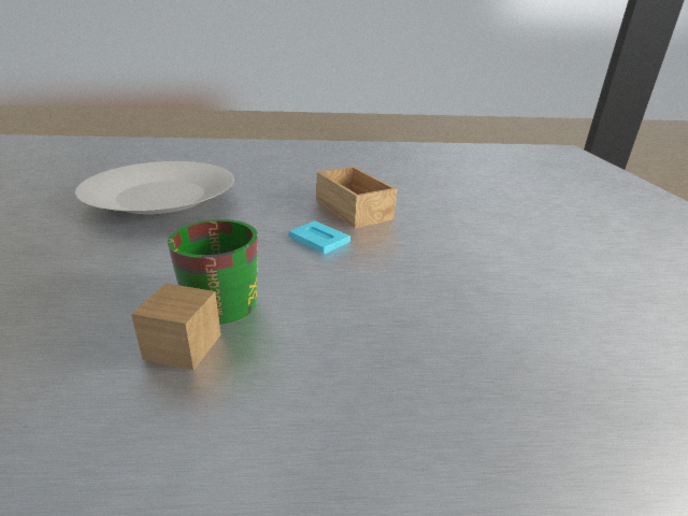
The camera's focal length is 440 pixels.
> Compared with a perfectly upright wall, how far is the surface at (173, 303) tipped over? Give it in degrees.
90
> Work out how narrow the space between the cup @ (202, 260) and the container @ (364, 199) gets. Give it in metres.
0.182
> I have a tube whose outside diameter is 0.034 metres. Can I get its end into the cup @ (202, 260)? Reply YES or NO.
YES
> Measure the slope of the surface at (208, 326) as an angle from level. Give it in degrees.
90
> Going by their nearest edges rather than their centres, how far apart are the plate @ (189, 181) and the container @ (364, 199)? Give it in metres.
0.121
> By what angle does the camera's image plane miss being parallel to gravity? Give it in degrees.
29
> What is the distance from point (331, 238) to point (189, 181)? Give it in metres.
0.296
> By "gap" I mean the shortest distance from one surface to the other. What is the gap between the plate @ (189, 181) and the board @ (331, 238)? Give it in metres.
0.127
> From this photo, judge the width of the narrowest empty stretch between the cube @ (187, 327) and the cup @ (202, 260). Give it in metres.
0.007
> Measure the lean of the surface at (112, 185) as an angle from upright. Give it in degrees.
66
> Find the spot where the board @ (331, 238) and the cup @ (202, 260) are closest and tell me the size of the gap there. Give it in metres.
0.105
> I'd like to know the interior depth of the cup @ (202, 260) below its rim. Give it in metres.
0.064
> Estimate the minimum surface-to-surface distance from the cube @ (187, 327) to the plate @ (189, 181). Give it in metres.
0.218
